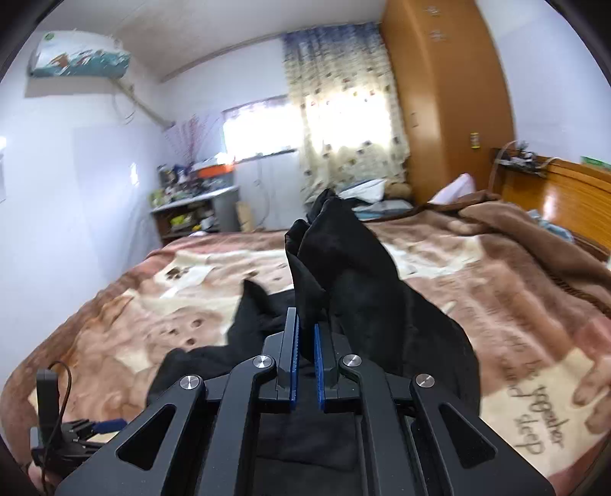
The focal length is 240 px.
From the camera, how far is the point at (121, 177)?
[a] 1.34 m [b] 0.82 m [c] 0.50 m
a
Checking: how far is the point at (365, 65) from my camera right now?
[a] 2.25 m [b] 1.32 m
b
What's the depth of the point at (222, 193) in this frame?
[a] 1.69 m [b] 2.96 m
a
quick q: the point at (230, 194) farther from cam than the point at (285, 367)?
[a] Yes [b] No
a
